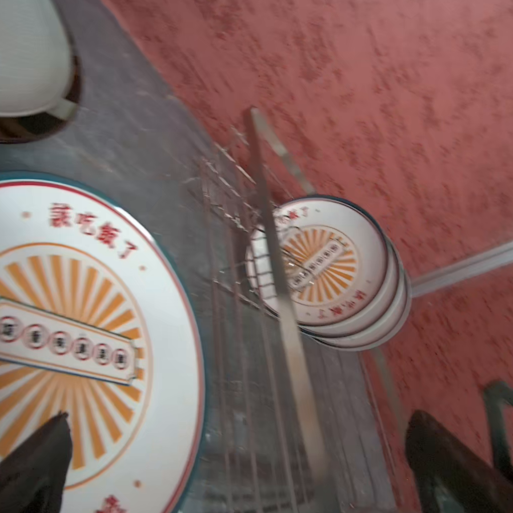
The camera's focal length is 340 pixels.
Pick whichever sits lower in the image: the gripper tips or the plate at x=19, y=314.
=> The gripper tips.
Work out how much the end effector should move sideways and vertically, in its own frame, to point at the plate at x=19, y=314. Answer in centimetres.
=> Left by 11.3 centimetres, down by 2.5 centimetres.
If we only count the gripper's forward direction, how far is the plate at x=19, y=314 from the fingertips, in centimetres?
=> 8.2 centimetres.
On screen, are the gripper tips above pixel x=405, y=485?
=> Yes.
